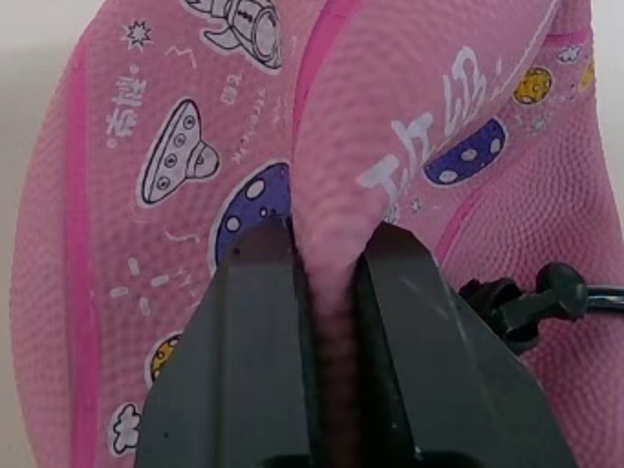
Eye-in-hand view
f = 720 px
Q: Determine whether point x=405, y=337 is positioned at a distance of less than 1in from the camera.
A: Nope
Q: Depth reading at point x=465, y=311, in inches? Digits only.
A: 2.8
Q: How far away from the viewer does point x=97, y=44 sit, in inches? Digits only.
A: 5.0
Q: Under 10in from the camera, point x=110, y=181?
A: Yep
Q: Tell me which of point x=482, y=329 and point x=524, y=28 sits nearer to the lens.
A: point x=482, y=329
Q: Let me know the depth of point x=222, y=128. Give it in inches. Digits only.
A: 4.8
